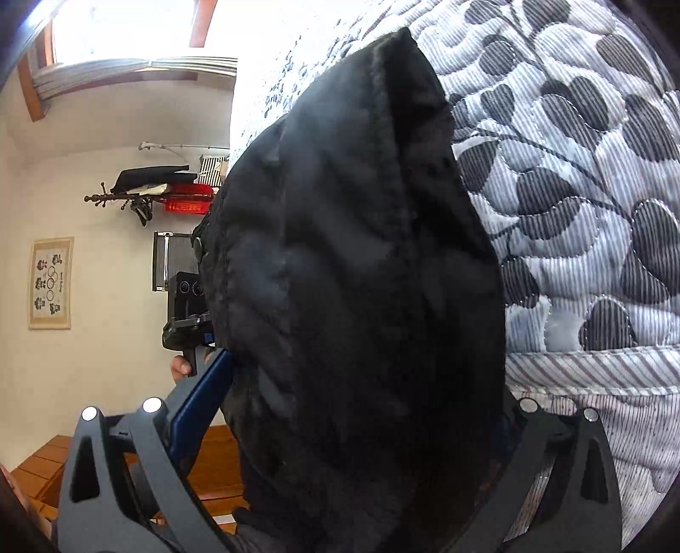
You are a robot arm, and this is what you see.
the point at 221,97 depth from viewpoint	173.2 cm
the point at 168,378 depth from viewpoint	180.3 cm
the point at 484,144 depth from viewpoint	9.4 cm
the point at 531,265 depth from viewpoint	8.6 cm
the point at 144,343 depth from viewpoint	172.7 cm
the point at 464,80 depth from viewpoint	9.2 cm
